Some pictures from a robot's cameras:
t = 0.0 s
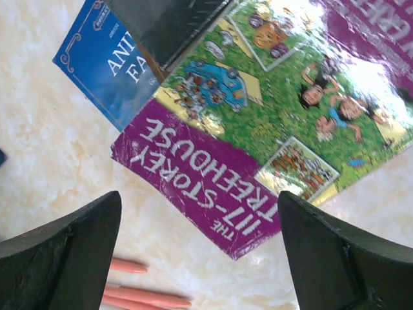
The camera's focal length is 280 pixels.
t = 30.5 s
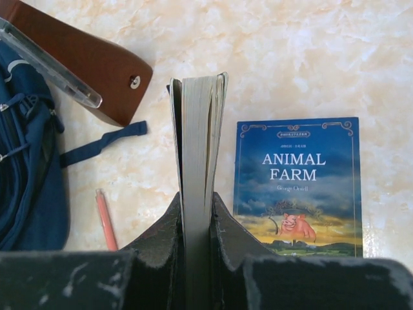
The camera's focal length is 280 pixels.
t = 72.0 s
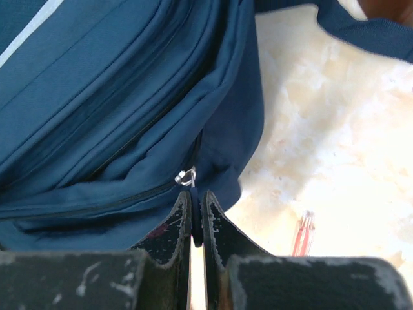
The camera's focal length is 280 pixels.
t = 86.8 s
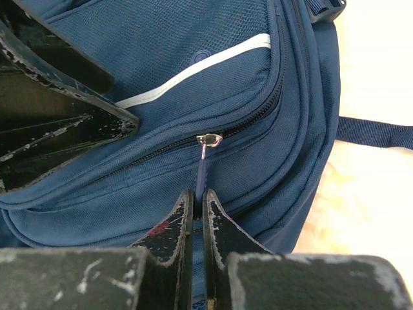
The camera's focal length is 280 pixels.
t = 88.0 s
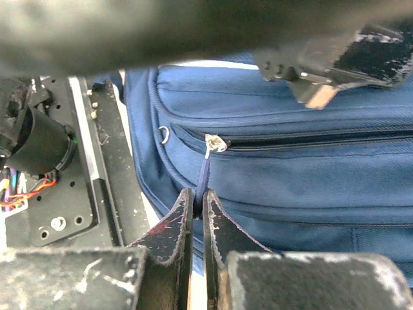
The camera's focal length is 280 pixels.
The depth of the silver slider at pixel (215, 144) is one hundred sixty-one millimetres.
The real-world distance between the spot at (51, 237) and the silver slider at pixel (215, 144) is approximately two hundred eighteen millimetres.
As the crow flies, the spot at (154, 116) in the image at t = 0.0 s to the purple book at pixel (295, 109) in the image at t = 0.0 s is ninety millimetres.
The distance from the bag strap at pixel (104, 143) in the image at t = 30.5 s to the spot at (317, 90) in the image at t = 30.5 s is three hundred fourteen millimetres.
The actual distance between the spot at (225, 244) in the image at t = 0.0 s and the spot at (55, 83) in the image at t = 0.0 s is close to two hundred twenty-four millimetres.
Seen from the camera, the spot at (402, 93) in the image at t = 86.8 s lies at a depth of two hundred sixty-eight millimetres.
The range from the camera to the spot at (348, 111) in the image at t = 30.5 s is three hundred forty millimetres.
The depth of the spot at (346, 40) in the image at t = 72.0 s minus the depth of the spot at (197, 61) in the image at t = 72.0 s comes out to sixty-five millimetres.
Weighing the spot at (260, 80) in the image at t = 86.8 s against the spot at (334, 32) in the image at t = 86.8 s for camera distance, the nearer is the spot at (260, 80) in the image at t = 86.8 s.
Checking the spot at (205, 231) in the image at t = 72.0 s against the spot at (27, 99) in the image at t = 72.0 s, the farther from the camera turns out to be the spot at (27, 99) in the image at t = 72.0 s.
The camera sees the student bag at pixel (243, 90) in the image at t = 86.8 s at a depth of one hundred forty-nine millimetres.
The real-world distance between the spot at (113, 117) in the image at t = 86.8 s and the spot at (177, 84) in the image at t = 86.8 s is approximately forty-three millimetres.
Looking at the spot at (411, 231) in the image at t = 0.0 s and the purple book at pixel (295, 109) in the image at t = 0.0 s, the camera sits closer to the purple book at pixel (295, 109) in the image at t = 0.0 s.
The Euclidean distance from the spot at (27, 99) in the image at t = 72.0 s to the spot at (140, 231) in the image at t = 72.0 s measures one hundred eight millimetres.
